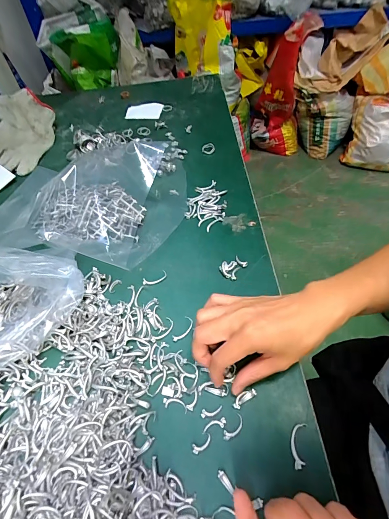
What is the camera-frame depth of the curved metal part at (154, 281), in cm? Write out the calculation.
Edges: (142, 284), (166, 274)
Real size across the line of sight ≈ 3.3 cm
Size in pixels = sqrt((166 - 142)^2 + (284 - 274)^2) = 26 px
Focal length ≈ 300 px
Depth = focal length * real size / size in pixels = 300 * 3.3 / 26 = 38.1 cm
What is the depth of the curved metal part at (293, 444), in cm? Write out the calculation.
Edges: (298, 423), (297, 470)
Real size across the line of sight ≈ 4.1 cm
Size in pixels = sqrt((298 - 297)^2 + (470 - 423)^2) = 47 px
Depth = focal length * real size / size in pixels = 300 * 4.1 / 47 = 26.2 cm
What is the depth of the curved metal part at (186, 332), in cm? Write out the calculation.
Edges: (191, 318), (175, 342)
Real size across the line of sight ≈ 3.2 cm
Size in pixels = sqrt((191 - 175)^2 + (342 - 318)^2) = 29 px
Depth = focal length * real size / size in pixels = 300 * 3.2 / 29 = 33.1 cm
